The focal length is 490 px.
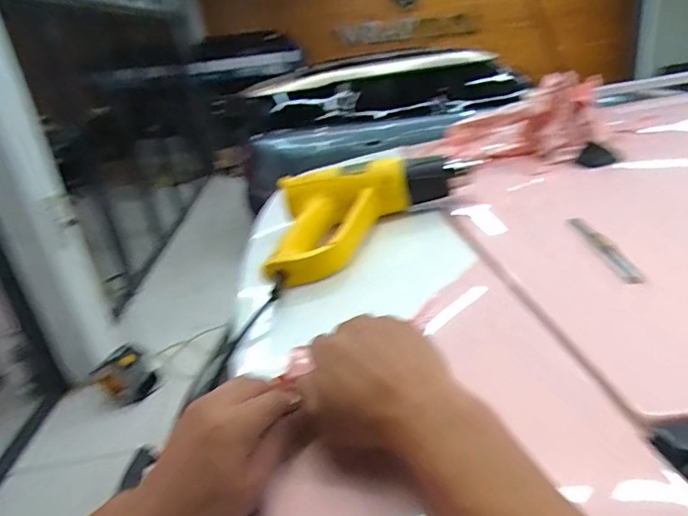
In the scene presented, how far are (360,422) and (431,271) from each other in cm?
26.4

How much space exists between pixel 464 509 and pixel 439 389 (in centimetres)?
6.7

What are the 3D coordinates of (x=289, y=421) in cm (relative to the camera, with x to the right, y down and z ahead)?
(-3.8, 11.6, 35.0)

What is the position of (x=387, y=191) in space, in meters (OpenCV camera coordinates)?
(0.057, -0.085, 0.625)

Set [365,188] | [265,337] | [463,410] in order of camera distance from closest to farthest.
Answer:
[463,410]
[265,337]
[365,188]

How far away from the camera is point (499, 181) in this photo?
0.659 meters

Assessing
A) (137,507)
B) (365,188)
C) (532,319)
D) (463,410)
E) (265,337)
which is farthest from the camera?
(365,188)

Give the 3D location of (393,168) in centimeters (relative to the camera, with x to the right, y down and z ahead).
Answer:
(6.4, -11.5, 62.0)

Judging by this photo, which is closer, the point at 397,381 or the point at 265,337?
the point at 397,381

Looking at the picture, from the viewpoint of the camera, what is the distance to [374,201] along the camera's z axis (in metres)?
0.609

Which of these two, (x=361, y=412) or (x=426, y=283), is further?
(x=426, y=283)

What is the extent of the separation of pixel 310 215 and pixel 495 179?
0.858ft

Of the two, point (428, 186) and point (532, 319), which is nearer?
point (532, 319)

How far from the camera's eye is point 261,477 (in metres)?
0.331

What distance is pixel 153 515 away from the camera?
300mm

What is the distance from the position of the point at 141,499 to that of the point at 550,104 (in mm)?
719

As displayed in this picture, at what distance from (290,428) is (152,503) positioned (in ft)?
0.309

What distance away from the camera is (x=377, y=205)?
0.618 metres

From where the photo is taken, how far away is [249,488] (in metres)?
0.318

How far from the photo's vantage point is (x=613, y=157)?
2.137ft

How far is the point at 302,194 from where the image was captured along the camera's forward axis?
636 millimetres

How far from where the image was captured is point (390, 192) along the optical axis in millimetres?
626

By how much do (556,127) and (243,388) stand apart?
23.34 inches
